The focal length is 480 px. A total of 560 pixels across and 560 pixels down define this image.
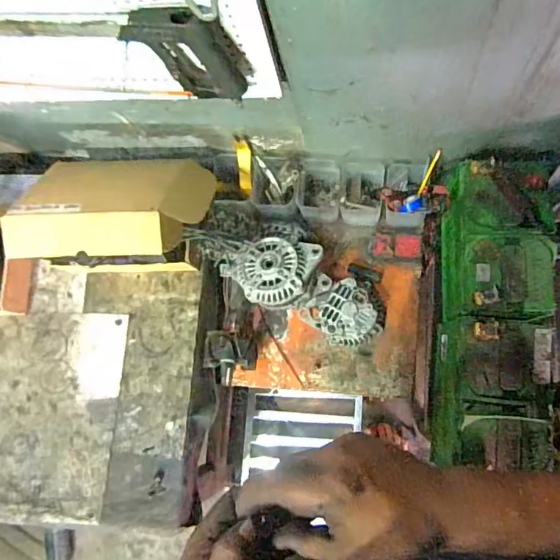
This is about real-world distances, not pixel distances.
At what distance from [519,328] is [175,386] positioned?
0.664 m

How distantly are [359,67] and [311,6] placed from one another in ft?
0.443

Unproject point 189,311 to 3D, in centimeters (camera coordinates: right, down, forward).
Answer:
(-17.5, 6.6, 98.9)

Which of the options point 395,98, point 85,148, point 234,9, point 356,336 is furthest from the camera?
point 85,148

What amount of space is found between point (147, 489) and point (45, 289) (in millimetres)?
457

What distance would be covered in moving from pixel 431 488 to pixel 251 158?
0.820 meters

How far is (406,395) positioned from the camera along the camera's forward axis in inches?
37.39

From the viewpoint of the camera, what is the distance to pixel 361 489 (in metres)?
0.304

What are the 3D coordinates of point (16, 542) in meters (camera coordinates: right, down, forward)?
(-0.775, 0.790, 1.500)

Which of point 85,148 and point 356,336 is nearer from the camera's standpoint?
point 356,336

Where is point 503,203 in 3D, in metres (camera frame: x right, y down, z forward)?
(0.424, -0.144, 0.865)

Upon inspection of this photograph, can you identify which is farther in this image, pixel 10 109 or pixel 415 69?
pixel 10 109

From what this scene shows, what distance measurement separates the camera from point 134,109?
95.7 cm

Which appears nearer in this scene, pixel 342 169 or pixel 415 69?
pixel 415 69

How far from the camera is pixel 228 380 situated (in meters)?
0.968

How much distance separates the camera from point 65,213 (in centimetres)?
88.2

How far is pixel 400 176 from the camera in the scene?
0.964m

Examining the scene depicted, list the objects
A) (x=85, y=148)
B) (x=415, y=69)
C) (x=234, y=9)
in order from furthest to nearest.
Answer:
(x=85, y=148) > (x=415, y=69) > (x=234, y=9)

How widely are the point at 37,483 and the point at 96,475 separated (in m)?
0.113

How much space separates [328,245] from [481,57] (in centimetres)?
49.7

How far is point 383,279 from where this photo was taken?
3.307 ft

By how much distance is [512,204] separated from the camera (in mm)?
862

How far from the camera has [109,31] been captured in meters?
0.633
